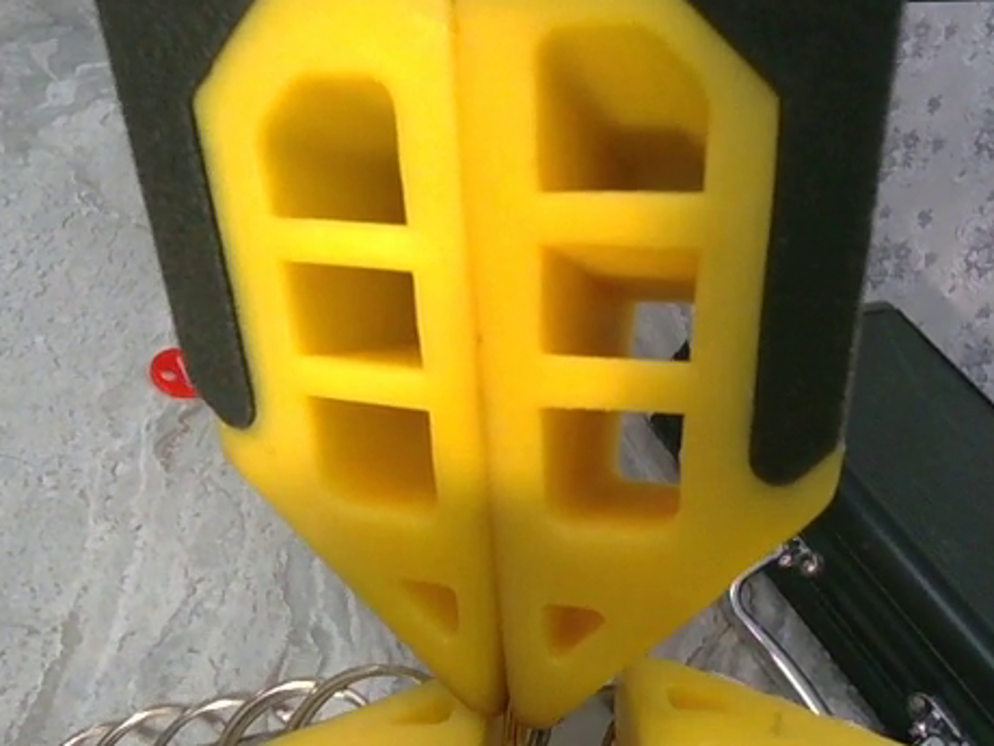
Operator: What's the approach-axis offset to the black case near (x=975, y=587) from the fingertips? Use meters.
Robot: Around 0.202 m to go.
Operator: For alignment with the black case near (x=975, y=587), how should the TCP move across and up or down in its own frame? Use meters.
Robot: Go 0.170 m right and 0.147 m down.
